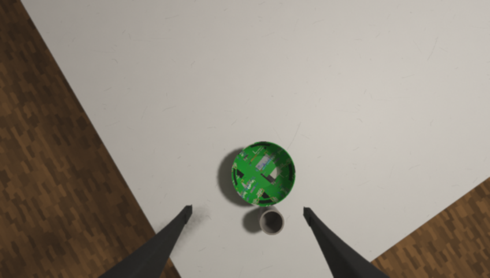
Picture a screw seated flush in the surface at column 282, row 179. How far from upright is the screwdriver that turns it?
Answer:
44 deg
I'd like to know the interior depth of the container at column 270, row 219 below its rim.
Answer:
3.1 cm
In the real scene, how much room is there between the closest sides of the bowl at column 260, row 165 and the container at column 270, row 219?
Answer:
0.5 cm
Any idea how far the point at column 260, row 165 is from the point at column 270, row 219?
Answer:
7.9 cm
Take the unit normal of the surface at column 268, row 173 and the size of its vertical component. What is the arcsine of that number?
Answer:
90 deg
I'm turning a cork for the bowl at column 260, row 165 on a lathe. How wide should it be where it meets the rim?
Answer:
8.5 cm
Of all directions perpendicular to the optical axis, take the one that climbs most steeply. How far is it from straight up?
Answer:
85 deg
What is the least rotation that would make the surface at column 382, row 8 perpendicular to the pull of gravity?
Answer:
0 deg
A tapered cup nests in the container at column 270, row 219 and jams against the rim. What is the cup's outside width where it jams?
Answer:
2.8 cm
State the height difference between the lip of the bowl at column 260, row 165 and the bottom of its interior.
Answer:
2.9 cm
